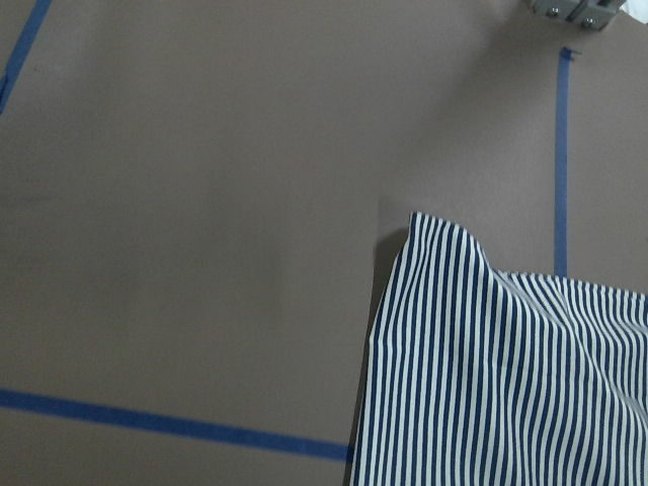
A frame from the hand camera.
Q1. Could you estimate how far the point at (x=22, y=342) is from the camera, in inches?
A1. 10.5 in

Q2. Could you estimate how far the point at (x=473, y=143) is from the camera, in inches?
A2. 14.0 in

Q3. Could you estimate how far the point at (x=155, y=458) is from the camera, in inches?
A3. 10.3 in

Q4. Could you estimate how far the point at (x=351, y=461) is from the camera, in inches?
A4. 11.0 in

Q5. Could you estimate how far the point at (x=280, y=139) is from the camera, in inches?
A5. 13.0 in

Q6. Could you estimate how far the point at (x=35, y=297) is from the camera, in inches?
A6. 10.8 in

